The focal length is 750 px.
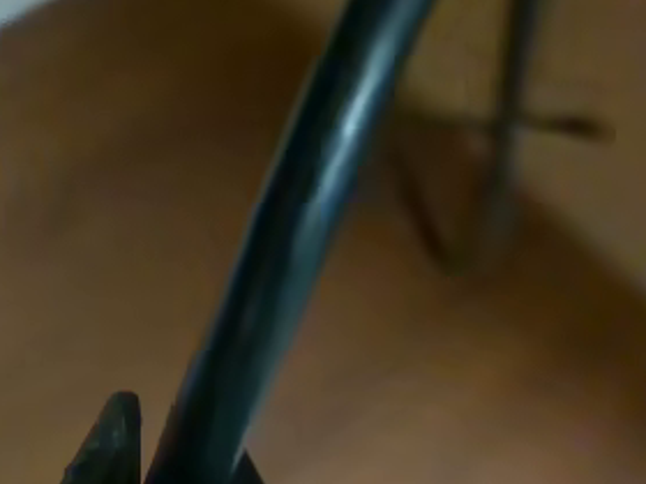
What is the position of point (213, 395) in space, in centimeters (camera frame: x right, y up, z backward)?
(-1.2, -1.6, -7.9)

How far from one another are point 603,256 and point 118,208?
1.087ft

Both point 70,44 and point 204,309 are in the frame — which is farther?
point 70,44

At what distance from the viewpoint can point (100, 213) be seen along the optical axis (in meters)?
0.52

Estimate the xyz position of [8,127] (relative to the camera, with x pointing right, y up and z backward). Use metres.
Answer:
(-0.243, 0.087, -0.544)

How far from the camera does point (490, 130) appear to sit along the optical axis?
1.873ft

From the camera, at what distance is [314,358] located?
0.49 metres

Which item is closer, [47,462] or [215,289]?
[47,462]

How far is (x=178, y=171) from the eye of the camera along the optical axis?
0.55m

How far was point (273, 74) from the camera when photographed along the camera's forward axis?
1.967ft

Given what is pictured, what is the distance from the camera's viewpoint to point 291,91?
594 mm

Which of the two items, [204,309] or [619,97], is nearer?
[619,97]

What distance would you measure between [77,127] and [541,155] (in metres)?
0.33

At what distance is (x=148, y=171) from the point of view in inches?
21.34

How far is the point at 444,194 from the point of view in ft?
1.85

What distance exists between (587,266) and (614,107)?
5.11 inches

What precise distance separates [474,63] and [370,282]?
16.3 cm
